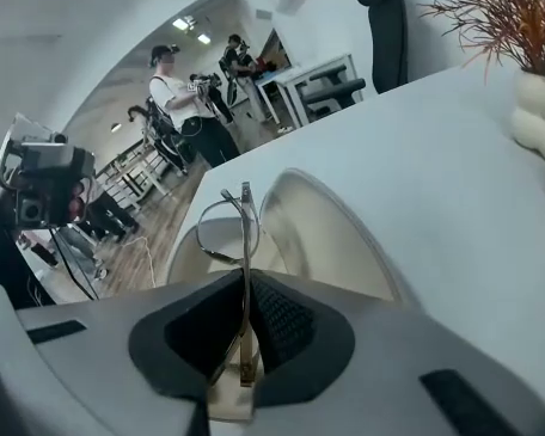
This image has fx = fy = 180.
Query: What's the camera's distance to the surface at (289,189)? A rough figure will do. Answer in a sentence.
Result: It's 0.16 metres away.
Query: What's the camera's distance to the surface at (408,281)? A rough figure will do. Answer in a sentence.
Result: It's 0.12 metres away.
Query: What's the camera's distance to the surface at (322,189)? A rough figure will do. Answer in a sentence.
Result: It's 0.12 metres away.
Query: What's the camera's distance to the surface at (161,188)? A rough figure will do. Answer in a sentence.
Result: It's 2.63 metres away.
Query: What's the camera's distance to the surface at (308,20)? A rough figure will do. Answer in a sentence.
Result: It's 1.09 metres away.
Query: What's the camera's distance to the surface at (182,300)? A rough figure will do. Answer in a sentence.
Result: It's 0.07 metres away.
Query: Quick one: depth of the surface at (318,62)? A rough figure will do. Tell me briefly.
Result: Around 1.08 metres.
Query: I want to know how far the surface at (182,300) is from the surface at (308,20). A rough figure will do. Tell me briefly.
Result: Looks like 2.14 metres.
